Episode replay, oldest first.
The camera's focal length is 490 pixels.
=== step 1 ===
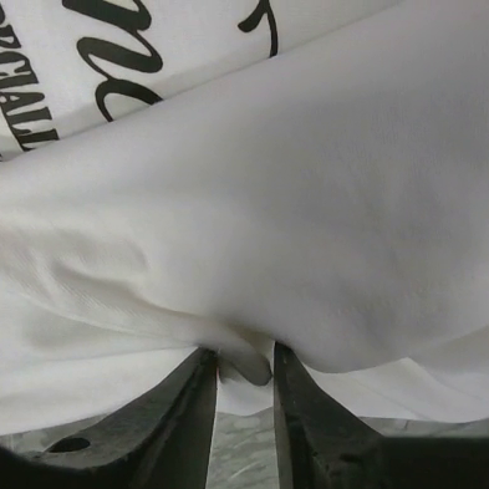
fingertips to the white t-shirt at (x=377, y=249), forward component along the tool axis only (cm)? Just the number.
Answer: 1.8
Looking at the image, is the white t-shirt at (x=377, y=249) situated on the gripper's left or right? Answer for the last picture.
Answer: right
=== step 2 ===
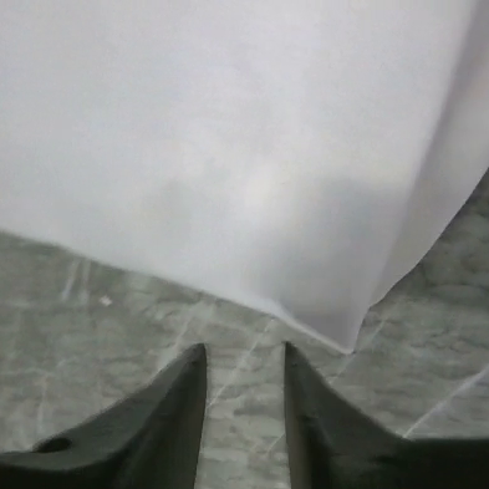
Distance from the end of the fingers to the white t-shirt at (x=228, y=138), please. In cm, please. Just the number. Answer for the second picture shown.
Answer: 6.3
